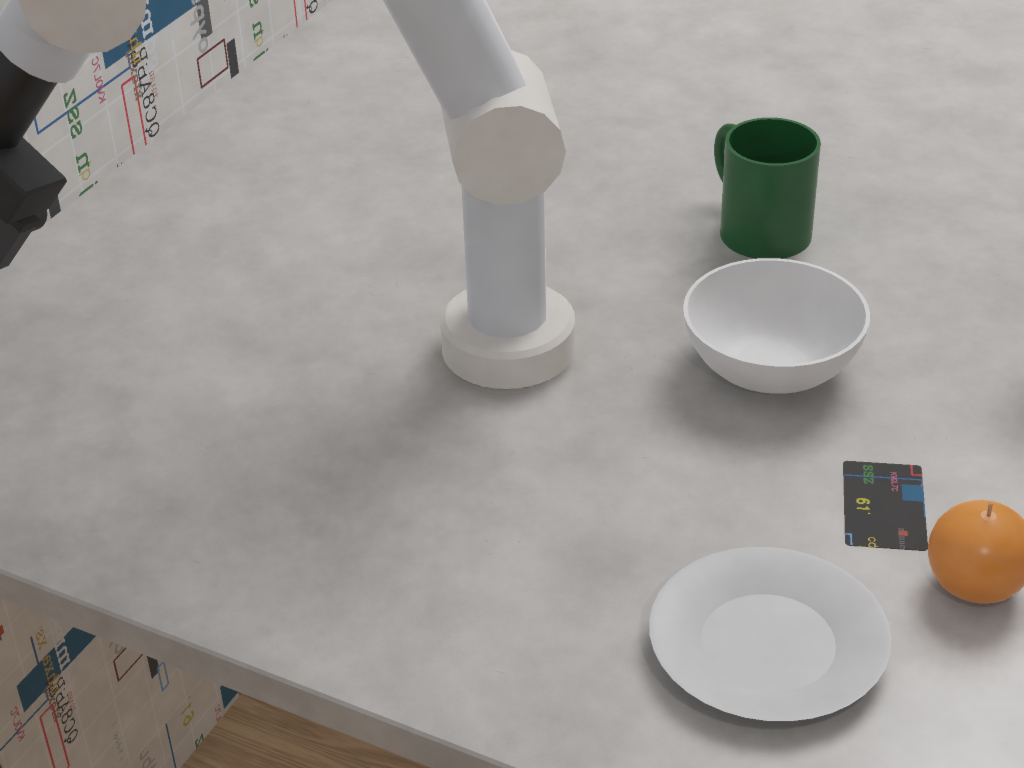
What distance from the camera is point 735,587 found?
44.61 inches

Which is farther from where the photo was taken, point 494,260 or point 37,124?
point 37,124

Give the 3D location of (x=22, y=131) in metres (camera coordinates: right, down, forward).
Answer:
(-0.321, -0.166, 1.163)

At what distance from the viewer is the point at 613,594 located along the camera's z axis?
1.141 m

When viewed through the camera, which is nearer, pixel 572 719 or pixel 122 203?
pixel 572 719

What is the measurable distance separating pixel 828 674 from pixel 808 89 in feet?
2.433

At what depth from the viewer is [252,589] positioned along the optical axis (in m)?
1.153

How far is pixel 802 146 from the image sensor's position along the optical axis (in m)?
1.439

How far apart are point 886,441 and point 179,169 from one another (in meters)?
0.683

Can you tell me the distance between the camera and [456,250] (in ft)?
4.786

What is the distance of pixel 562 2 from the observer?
5.947 feet

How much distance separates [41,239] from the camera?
148.7 centimetres

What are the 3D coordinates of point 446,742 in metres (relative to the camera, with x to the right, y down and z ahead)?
(-0.039, 0.212, 1.049)

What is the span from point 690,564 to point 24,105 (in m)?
0.521

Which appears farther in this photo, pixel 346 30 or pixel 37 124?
pixel 346 30

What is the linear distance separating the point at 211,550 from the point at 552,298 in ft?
1.085

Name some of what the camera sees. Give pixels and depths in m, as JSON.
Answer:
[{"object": "mug", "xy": [767, 192], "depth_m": 1.398}, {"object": "bowl", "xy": [775, 323], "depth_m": 1.352}]

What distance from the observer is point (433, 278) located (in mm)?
1428
